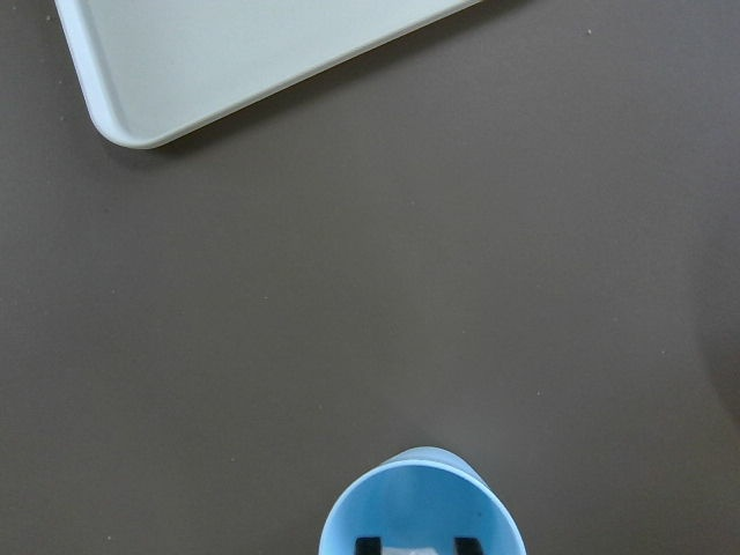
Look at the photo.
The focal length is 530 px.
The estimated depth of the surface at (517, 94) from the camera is 29.7 cm.
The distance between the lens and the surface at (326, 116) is 31.1 cm.
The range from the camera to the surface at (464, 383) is 28.1 cm.
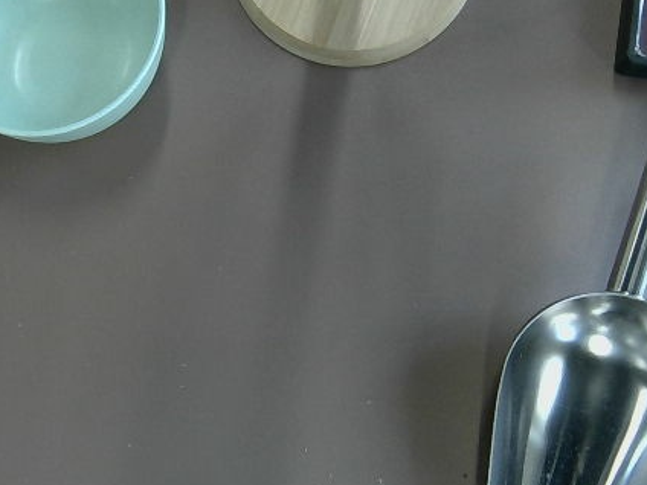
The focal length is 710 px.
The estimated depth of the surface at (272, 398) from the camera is 38.9 cm.
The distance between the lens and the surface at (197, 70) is 42.8 cm.
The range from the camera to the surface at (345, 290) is 40.2 cm.
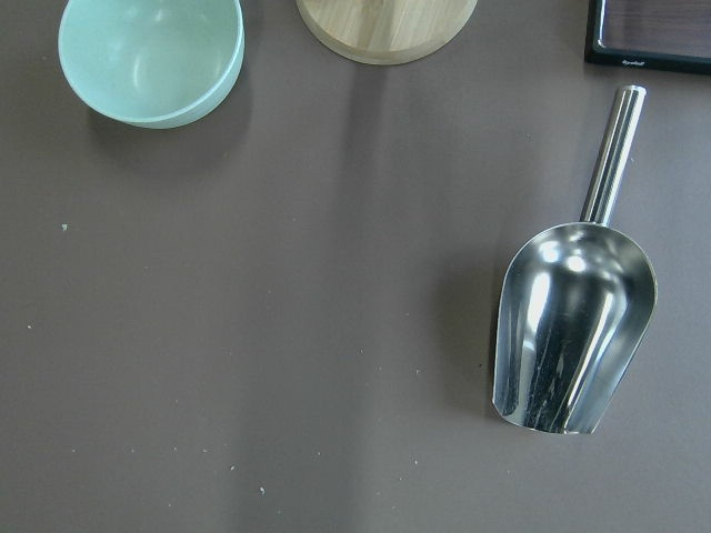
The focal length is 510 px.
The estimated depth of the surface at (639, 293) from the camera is 33.5 cm.
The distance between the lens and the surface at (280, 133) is 40.6 cm.
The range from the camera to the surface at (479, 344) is 37.5 cm.
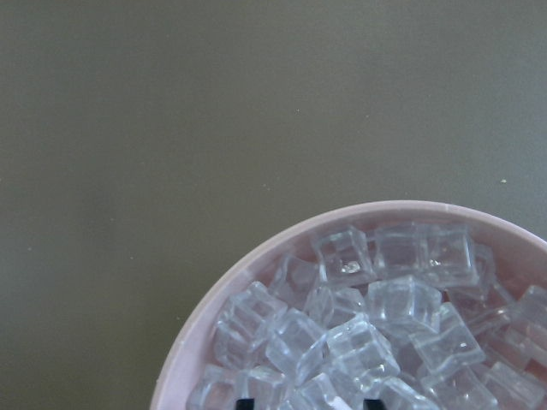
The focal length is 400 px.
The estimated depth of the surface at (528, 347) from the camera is 17.9 cm.
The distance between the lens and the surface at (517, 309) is 17.9 cm.
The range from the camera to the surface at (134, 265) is 25.1 cm.
